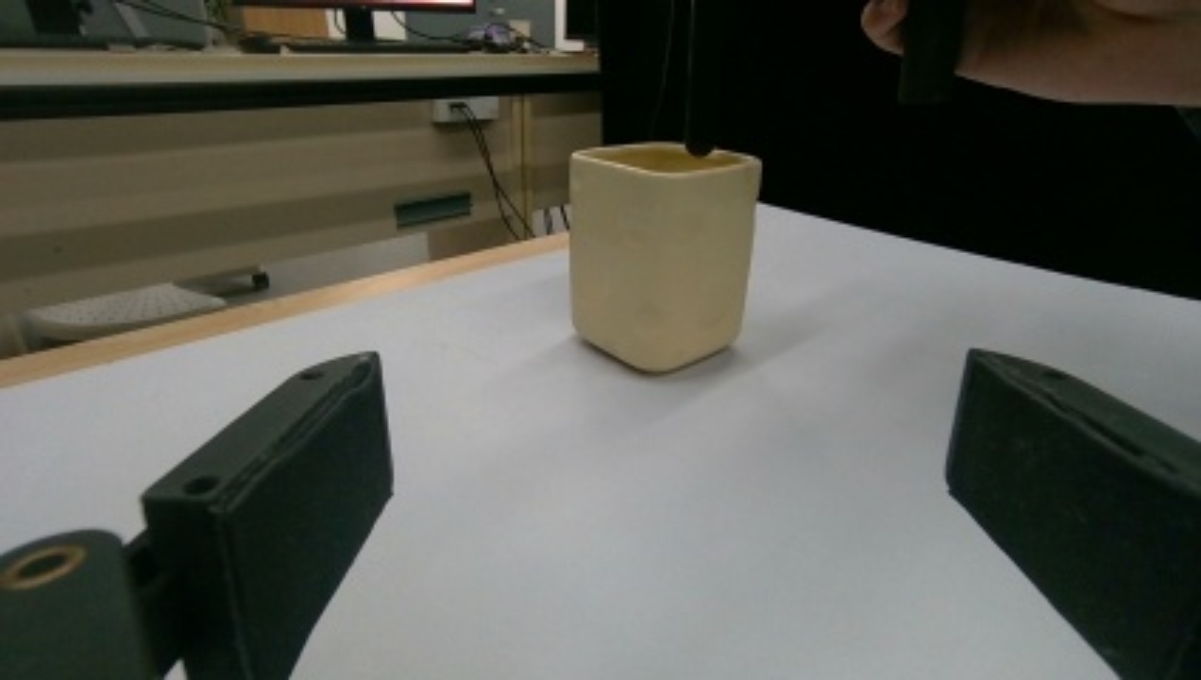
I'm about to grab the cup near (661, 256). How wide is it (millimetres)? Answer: 99
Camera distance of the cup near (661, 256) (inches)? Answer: 11.8
